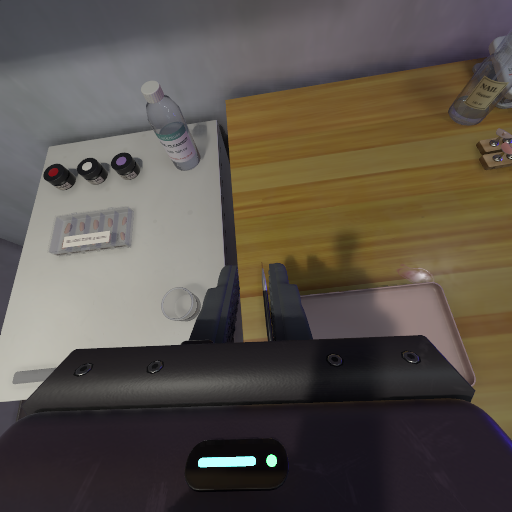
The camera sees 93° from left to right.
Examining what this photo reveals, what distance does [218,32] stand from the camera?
0.418 meters

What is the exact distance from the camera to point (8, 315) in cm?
44.6

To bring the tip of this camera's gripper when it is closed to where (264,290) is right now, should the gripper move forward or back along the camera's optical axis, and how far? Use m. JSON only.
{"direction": "forward", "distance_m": 0.194}

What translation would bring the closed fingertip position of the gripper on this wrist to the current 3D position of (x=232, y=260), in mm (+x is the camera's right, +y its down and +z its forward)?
(-50, -5, 365)

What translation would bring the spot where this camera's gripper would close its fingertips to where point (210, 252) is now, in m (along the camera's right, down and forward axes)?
(-0.084, -0.021, 0.286)

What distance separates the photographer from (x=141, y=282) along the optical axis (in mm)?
442

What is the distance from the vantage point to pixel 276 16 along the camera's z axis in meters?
0.405

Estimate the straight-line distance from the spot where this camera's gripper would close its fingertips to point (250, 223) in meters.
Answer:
0.252

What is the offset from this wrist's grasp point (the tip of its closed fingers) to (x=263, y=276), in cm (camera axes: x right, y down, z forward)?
(1.3, 1.7, 20.2)

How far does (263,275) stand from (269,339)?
0.093m

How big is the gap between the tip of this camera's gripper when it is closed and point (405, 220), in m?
0.330

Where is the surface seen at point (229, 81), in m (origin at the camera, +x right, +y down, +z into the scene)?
(-0.055, -0.361, 0.497)

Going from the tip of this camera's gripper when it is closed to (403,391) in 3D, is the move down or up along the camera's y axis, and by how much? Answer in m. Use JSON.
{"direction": "down", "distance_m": 0.018}

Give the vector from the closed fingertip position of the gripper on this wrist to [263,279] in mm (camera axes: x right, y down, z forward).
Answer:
(13, 21, 200)

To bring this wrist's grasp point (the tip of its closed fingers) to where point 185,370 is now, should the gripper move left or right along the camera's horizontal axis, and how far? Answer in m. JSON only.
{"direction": "left", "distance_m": 0.018}

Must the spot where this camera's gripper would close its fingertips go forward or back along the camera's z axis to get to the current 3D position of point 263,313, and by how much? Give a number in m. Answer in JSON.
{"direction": "forward", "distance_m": 0.190}

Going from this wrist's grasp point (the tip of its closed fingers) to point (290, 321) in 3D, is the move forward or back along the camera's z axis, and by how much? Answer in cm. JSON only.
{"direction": "back", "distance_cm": 6.2}

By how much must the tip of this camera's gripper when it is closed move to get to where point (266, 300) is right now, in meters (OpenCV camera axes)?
(0.017, 0.051, 0.188)
